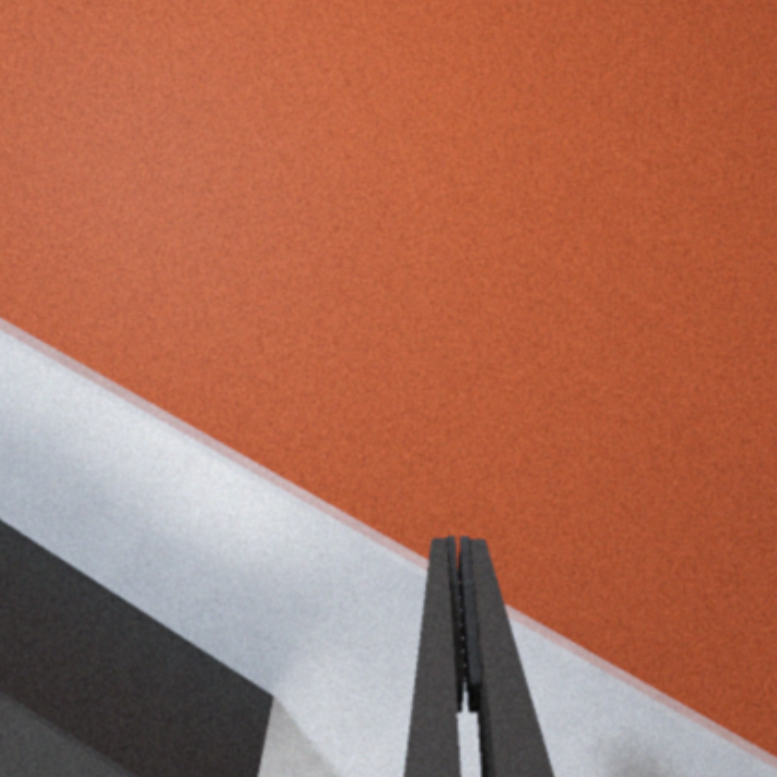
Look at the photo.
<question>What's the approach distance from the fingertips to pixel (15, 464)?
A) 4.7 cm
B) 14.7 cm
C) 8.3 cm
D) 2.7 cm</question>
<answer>A)</answer>
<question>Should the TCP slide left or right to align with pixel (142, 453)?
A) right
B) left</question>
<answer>B)</answer>
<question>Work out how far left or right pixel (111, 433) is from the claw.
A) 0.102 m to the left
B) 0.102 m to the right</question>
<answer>A)</answer>
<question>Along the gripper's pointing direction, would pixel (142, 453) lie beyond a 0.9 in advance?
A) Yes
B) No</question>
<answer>A)</answer>
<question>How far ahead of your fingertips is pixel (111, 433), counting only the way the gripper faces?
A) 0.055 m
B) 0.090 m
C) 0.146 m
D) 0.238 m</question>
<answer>A)</answer>
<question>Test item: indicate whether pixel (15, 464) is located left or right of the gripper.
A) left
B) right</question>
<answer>A)</answer>
